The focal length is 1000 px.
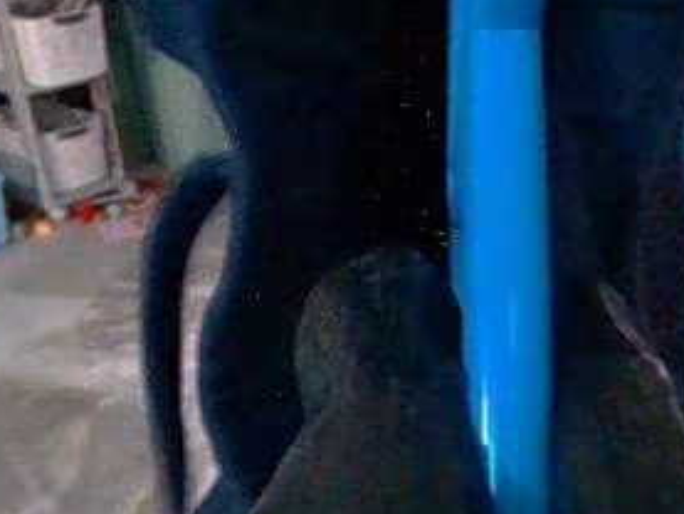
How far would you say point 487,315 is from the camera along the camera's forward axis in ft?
0.24

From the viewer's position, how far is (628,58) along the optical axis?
4.15 inches

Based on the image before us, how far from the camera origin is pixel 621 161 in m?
0.11

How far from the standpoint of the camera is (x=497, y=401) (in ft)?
0.23

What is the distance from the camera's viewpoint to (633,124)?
108 mm

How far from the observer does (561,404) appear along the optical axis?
71mm

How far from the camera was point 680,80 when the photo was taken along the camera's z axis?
0.11 m

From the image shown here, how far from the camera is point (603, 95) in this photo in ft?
0.35

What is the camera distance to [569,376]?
7.4cm
